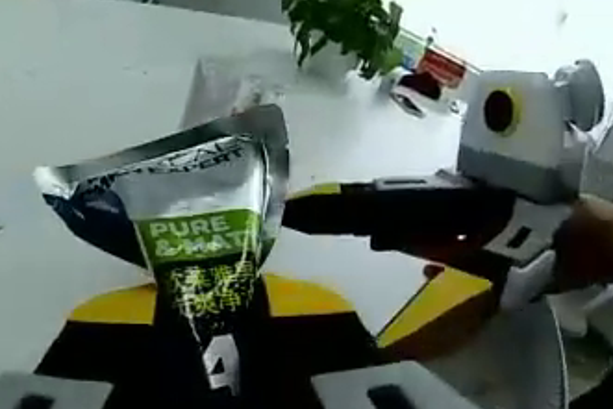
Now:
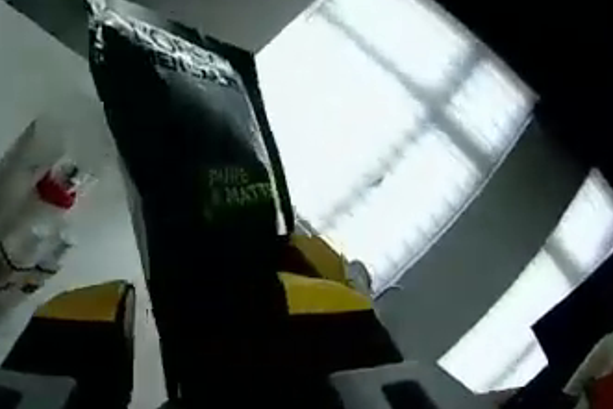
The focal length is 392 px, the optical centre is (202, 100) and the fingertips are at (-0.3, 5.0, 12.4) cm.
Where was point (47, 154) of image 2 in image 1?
[225, 92]
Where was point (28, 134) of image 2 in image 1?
[199, 80]
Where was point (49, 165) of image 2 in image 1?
[232, 101]
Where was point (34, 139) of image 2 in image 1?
[207, 84]
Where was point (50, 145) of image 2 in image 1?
[226, 83]
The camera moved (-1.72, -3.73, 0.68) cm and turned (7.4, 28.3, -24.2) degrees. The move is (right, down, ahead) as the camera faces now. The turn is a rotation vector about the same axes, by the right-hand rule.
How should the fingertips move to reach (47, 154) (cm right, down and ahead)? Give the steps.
Match in image 1: (225, 92)
Lens distortion: too large to triangulate
Depth by eye ~ 30.0 cm
Right of the camera ~ -12.6 cm
Down from the camera ~ 4.4 cm
Offset = (right, down, depth) - fingertips = (-12.6, 4.4, 30.0) - (-0.3, 5.0, 12.4) = (-12.3, -0.6, 17.6) cm
Would closing now pinch that exact spot? no
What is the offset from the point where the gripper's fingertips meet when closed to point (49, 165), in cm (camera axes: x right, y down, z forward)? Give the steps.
Match in image 1: (232, 101)
Lens distortion: too large to triangulate
Depth by eye ~ 31.1 cm
Right of the camera ~ -12.9 cm
Down from the camera ~ 5.5 cm
Offset = (right, down, depth) - fingertips = (-12.9, 5.5, 31.1) - (-0.3, 5.0, 12.4) = (-12.6, 0.5, 18.7) cm
Would closing now pinch that exact spot? no
